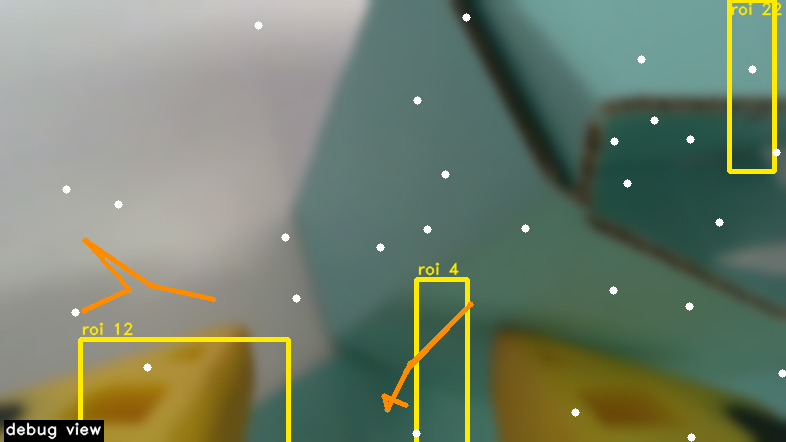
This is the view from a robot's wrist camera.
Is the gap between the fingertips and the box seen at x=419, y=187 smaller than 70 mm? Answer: Yes.
